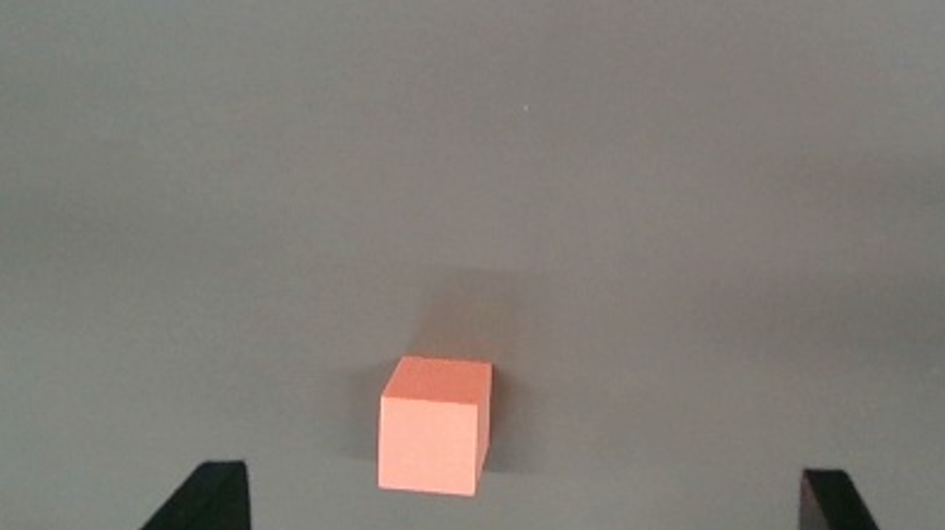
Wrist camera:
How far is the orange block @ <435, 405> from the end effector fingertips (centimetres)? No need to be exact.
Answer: Roughly 43 centimetres.
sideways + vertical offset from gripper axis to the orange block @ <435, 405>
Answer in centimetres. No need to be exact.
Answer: Left by 8 centimetres, down by 15 centimetres.
